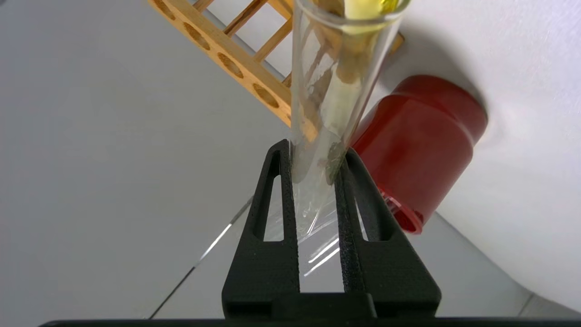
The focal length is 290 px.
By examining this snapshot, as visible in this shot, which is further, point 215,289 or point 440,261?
point 440,261

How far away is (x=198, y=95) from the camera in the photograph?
0.388 meters

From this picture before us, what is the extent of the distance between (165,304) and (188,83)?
293 millimetres

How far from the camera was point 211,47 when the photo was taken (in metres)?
0.187

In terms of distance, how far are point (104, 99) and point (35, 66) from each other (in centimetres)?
9.2

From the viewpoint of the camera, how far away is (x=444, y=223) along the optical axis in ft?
1.391

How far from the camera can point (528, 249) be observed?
1.034ft

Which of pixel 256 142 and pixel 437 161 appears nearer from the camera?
pixel 437 161

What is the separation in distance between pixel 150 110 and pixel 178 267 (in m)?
0.209

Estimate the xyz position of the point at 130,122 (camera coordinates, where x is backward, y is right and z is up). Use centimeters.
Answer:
(-37.8, -20.4, 5.0)

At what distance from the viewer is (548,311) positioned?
44.7 centimetres

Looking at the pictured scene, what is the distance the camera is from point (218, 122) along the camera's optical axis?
1.283 ft

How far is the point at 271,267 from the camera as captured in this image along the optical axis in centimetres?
7.5

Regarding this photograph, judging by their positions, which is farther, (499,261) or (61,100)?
(499,261)

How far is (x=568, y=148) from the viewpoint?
0.170 m

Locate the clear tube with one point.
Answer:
(336, 91)

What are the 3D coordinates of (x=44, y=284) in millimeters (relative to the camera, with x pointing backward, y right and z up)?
(-363, -304, -154)

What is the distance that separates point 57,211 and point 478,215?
511mm
